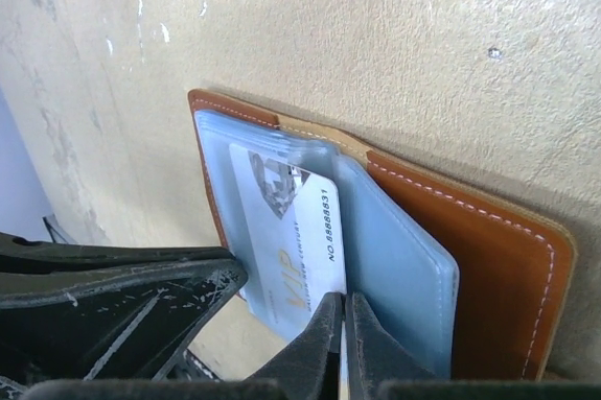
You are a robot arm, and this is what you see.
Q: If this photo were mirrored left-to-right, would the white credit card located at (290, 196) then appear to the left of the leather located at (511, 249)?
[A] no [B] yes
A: [A]
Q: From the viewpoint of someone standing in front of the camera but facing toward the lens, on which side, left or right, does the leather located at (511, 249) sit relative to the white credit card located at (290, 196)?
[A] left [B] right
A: [A]
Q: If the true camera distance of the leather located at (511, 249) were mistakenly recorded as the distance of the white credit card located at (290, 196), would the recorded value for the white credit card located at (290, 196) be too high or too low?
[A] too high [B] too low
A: [B]
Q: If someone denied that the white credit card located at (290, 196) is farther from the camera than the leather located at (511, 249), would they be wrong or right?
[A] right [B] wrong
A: [B]
